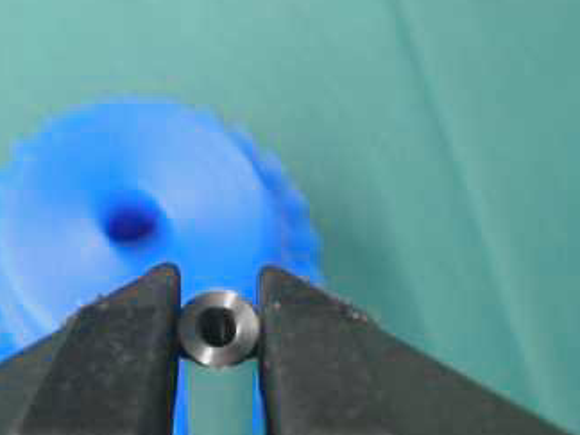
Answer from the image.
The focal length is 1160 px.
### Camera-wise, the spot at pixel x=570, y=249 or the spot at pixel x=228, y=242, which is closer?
spot at pixel x=228, y=242

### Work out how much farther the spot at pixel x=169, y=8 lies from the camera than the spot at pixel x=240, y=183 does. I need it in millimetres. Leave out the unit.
79

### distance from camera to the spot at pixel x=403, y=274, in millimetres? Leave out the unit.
289

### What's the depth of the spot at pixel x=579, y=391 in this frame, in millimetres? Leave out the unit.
276

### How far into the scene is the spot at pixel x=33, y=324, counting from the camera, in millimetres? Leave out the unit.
235

